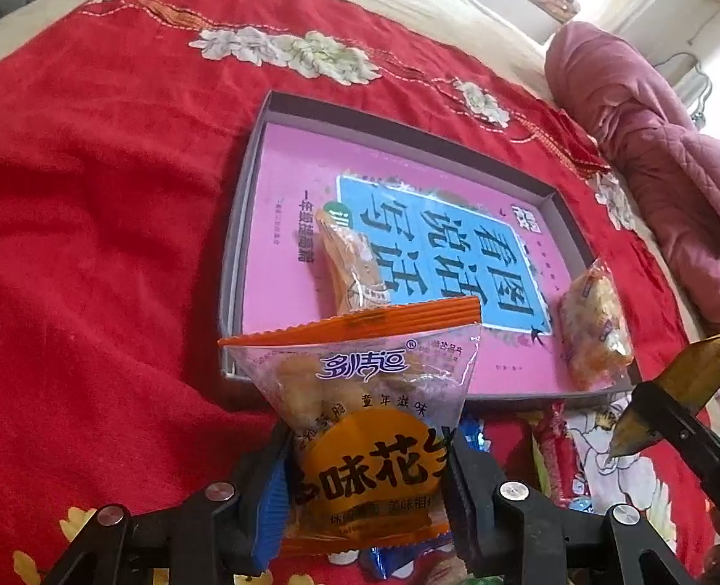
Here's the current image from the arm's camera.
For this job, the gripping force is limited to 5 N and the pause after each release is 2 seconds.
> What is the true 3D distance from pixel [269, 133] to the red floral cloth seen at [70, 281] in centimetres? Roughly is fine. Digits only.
18
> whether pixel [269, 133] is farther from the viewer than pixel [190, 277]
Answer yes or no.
Yes
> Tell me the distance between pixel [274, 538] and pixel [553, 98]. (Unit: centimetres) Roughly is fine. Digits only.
101
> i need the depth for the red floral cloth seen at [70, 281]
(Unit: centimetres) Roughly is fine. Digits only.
15
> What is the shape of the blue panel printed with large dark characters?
Roughly rectangular
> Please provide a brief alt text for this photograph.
A robotic gripper holds a packaged snack above a shallow box on a red floral cloth.
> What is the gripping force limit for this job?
The gripping force is limited to 5 N.
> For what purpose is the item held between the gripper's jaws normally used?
Eating as a snack
